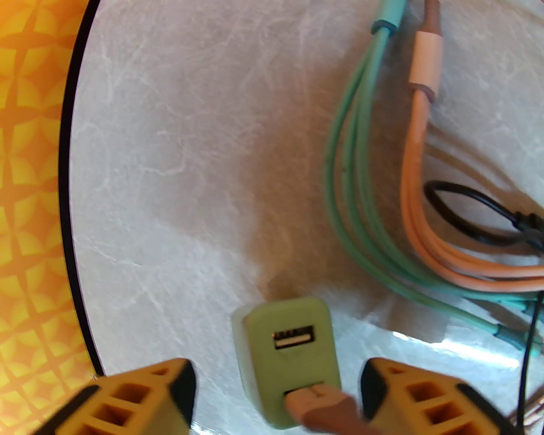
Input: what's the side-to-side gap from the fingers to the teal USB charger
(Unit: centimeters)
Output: right: 1 centimeter
